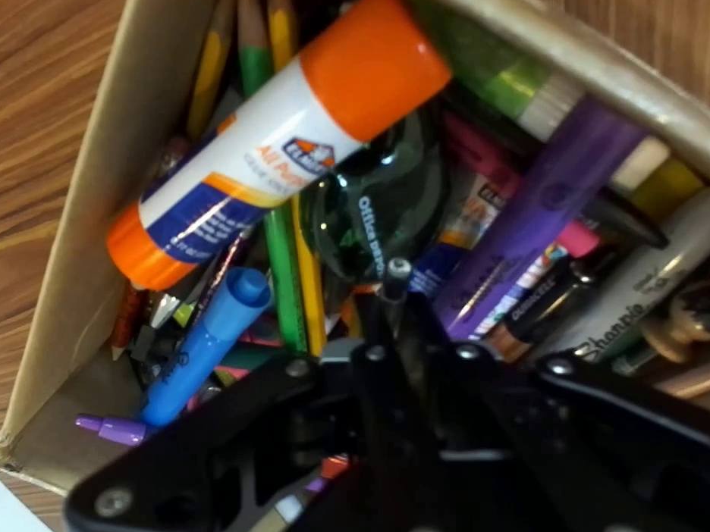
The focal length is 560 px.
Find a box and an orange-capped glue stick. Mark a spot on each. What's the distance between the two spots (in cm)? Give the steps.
Box: pixel (86, 197), depth ≈ 14.2 cm
Orange-capped glue stick: pixel (278, 145), depth ≈ 13.1 cm
Offset in the image plane ≈ 5.0 cm
Depth offset = 14.2 − 13.1 = 1.1 cm
Distance = √(offset in the image plane² + depth offset²) = √(5.0² + 1.1²) = 5.1 cm
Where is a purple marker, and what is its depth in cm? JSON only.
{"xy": [539, 214], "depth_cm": 15.4}
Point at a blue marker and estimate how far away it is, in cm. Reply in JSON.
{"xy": [206, 345], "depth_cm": 20.4}
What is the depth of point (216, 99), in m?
0.17
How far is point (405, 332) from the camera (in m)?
0.15
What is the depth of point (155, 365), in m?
0.25
